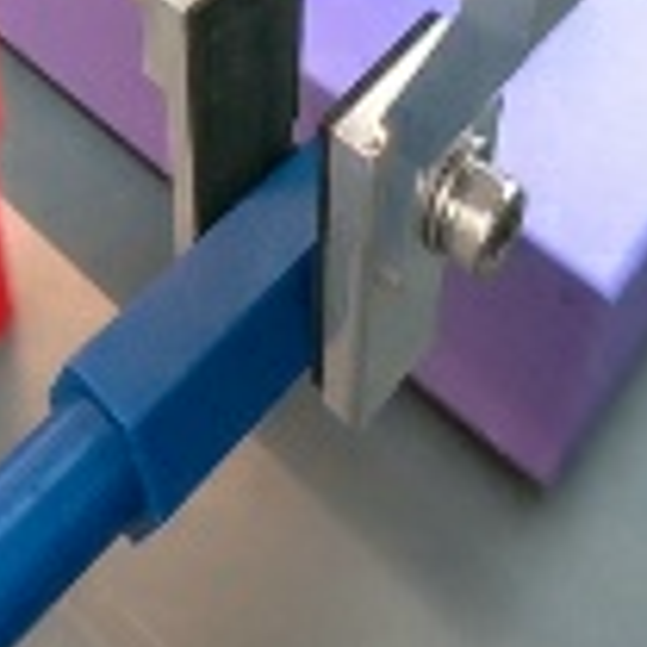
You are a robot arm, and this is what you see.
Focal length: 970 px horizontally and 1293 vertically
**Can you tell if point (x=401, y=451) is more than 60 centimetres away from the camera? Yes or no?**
no

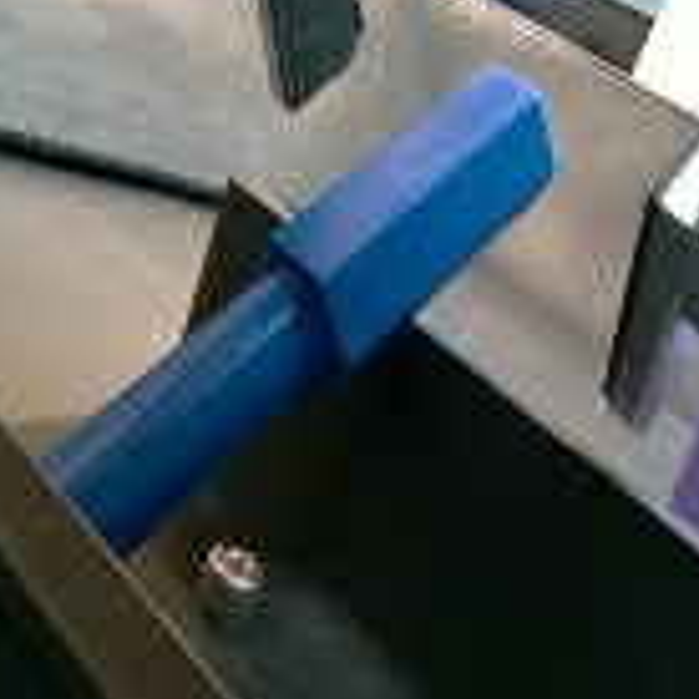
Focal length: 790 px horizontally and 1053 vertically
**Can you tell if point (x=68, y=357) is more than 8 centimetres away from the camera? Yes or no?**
yes

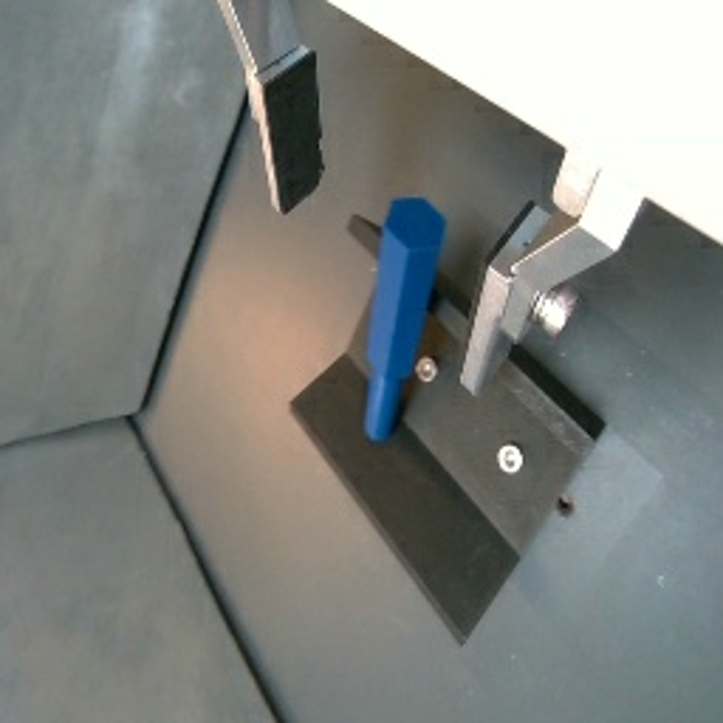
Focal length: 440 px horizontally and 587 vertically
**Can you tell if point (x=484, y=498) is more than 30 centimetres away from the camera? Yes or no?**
no

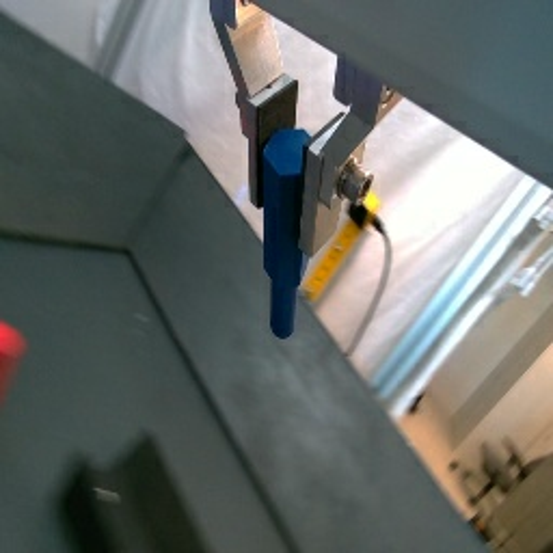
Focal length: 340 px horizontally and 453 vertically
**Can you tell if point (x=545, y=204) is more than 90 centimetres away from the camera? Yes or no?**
no

